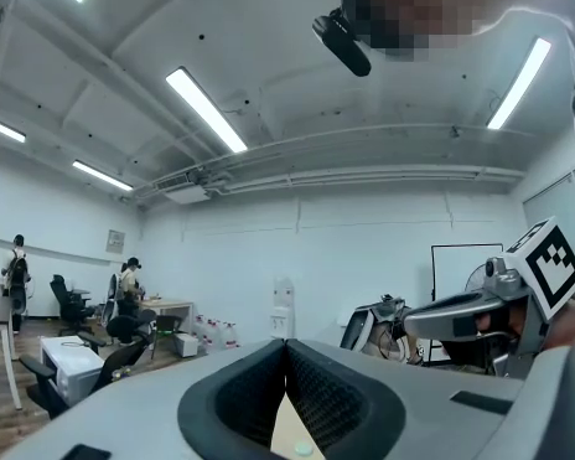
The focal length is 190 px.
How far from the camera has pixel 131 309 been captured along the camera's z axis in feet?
8.46

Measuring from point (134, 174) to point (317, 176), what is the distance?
411.8 cm

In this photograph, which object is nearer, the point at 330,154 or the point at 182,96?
the point at 182,96

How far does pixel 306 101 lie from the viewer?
277.7 centimetres

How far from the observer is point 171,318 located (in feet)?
7.89

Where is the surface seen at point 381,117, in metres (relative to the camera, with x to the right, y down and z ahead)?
(1.641, -2.022, 2.935)

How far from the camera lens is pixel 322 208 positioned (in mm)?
3389

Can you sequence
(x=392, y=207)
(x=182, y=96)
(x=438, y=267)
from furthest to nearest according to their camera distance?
(x=392, y=207), (x=438, y=267), (x=182, y=96)

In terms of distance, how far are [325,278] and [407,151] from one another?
8.925 feet

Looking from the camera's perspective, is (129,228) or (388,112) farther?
(129,228)

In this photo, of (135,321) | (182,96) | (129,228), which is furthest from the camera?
(129,228)

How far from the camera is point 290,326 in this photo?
269.7cm

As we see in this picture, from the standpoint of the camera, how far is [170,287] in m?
3.84

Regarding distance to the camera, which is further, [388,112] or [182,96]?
[388,112]

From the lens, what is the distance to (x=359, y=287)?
109.38 inches

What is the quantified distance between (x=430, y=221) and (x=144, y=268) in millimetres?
6673

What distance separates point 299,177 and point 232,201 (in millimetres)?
1729

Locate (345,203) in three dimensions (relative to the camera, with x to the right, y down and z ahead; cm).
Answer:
(102.9, -47.6, 330.8)

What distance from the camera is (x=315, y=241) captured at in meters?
3.23

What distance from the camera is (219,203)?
162.57 inches

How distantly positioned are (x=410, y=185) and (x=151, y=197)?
20.656 feet

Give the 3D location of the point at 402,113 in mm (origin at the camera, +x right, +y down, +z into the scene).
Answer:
(1992, -2081, 2792)

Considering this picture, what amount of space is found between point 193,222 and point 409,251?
447.6 cm
